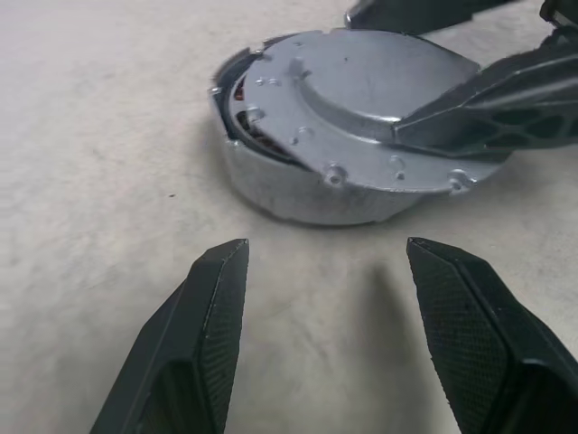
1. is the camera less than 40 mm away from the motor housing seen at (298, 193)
No
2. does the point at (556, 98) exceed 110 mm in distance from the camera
No
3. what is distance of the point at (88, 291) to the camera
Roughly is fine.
Approximately 96 mm
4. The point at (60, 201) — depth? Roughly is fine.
Approximately 117 mm
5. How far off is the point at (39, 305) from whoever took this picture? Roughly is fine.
Approximately 95 mm
